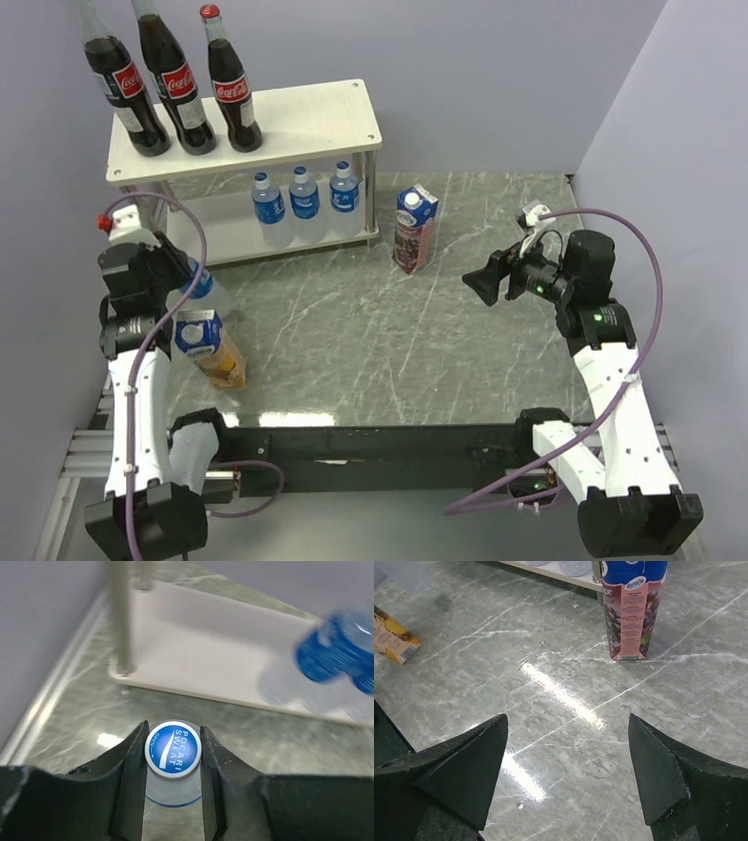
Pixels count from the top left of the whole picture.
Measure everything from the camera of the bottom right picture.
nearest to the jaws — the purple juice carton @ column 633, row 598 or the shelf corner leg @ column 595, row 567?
The purple juice carton.
